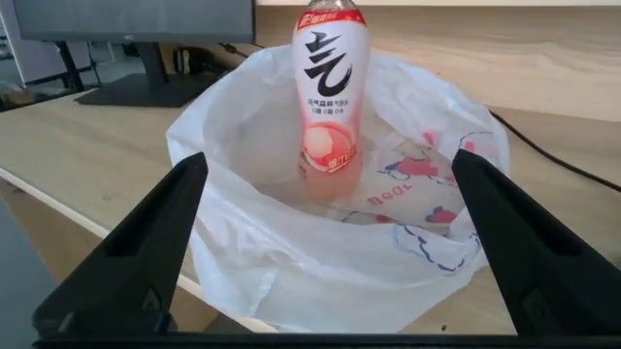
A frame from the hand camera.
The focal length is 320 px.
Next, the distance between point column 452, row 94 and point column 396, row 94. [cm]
6.3 cm.
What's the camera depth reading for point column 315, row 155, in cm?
30.3 cm.
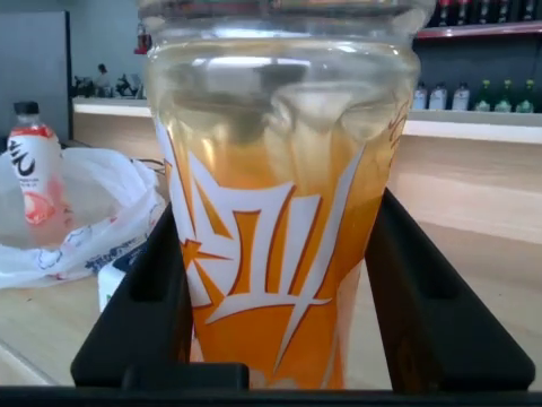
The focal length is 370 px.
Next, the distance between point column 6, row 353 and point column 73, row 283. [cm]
11.3 cm.
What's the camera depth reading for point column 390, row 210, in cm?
10.9 cm.
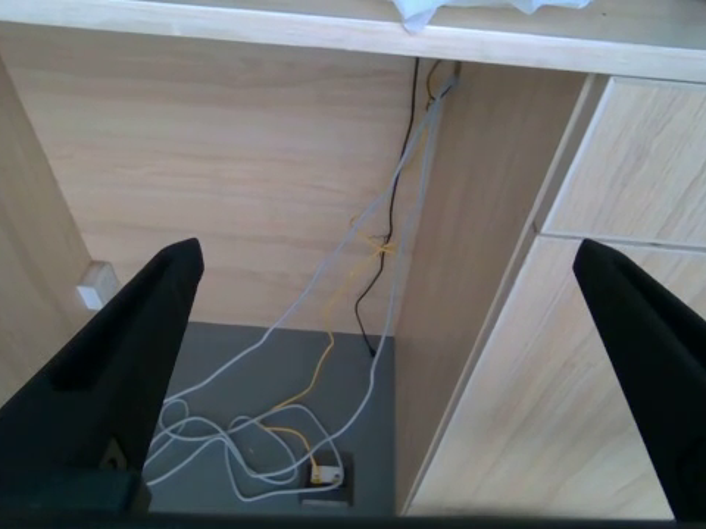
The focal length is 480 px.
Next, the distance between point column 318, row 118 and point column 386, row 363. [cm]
61.6 cm.
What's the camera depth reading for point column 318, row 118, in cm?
85.9 cm.
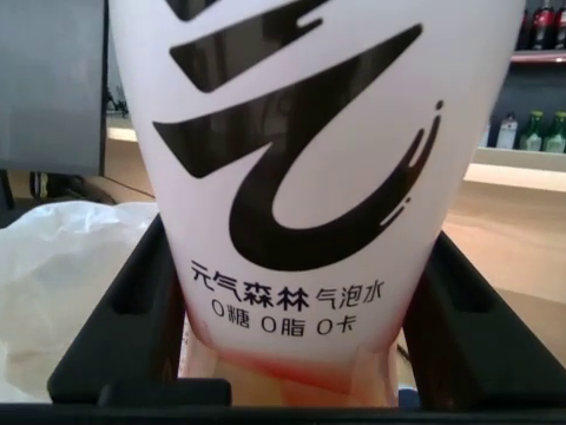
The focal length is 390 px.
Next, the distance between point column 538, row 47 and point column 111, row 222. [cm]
183.8 cm.
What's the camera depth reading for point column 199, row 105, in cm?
5.5 cm.
